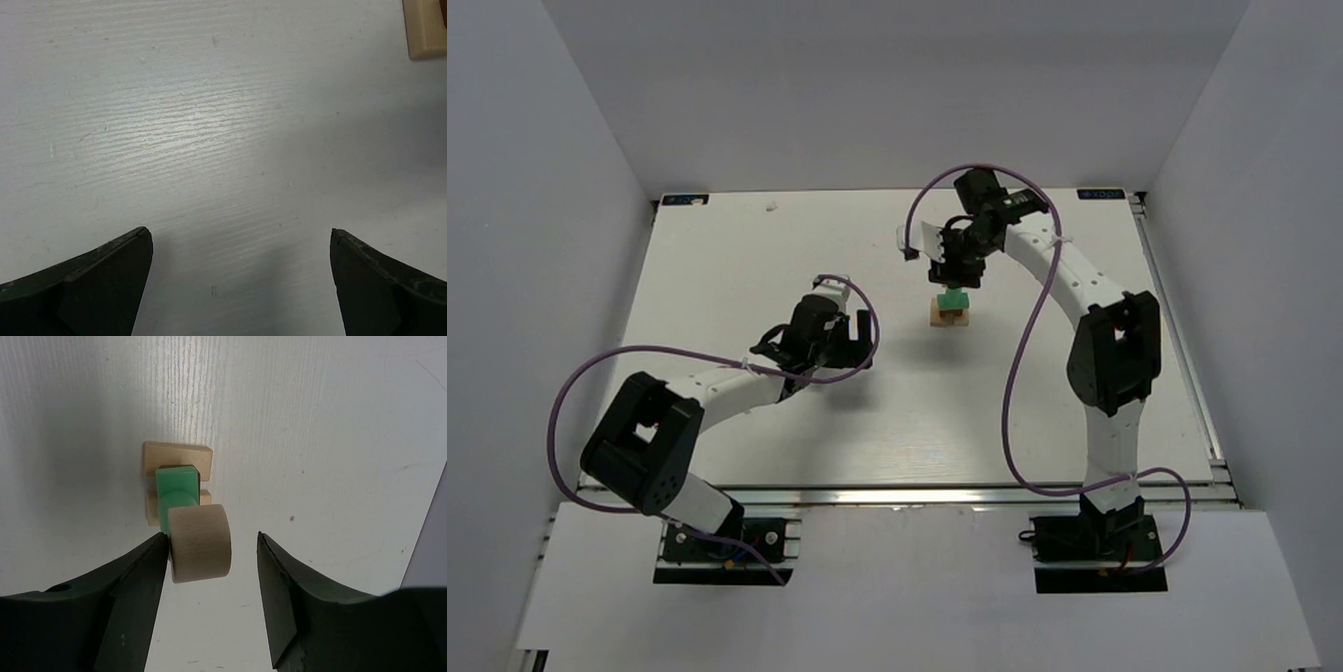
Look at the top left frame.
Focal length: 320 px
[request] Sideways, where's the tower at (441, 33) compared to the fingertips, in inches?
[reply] Right by 5.2in
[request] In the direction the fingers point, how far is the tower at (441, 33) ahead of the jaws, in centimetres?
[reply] Approximately 14.0cm
